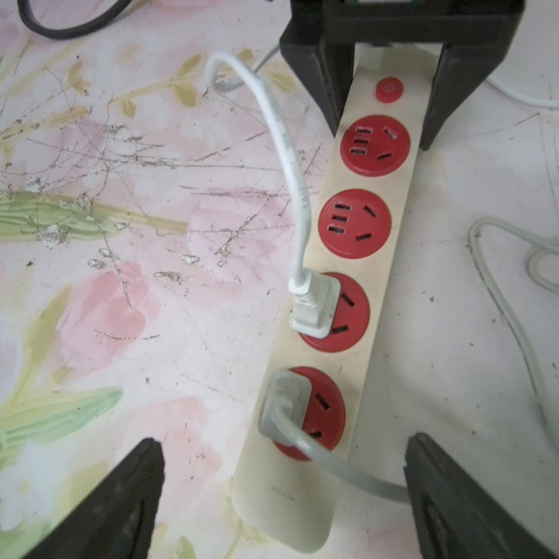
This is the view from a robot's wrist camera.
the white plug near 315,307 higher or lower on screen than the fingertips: higher
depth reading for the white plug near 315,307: 5.1 inches
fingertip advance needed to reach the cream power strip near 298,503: 0.6 inches
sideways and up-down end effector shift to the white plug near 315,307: 0.5 inches to the right, then 0.7 inches up
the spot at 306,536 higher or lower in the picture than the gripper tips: lower
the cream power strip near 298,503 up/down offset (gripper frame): 2.1 inches down
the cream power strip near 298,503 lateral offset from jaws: 0.3 inches to the right
